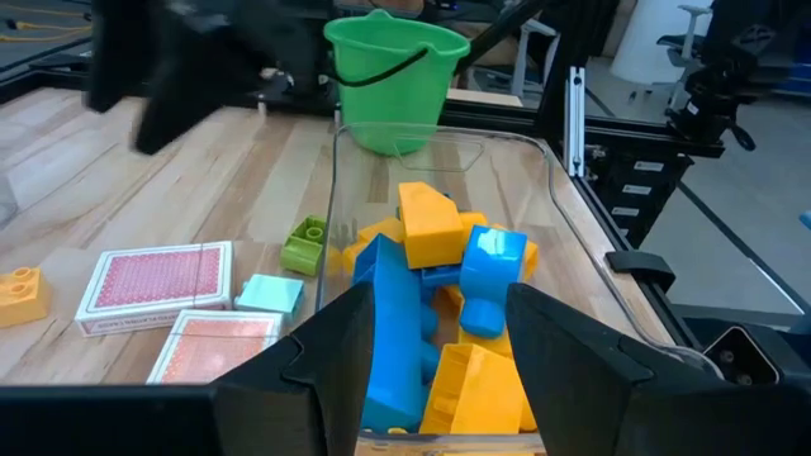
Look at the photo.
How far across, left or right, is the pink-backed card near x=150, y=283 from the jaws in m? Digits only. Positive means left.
+0.192
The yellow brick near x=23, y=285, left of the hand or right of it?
left
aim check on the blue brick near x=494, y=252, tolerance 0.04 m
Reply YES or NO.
NO
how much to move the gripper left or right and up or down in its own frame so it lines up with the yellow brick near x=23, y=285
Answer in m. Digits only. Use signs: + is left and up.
[+0.263, -0.069]
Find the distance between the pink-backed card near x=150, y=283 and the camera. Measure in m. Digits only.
0.286
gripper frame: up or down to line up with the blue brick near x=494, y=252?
down
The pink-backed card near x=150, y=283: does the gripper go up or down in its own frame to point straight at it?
down
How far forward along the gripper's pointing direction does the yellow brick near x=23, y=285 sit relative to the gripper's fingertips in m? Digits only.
0.141
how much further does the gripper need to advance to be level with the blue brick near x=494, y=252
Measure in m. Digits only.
0.120
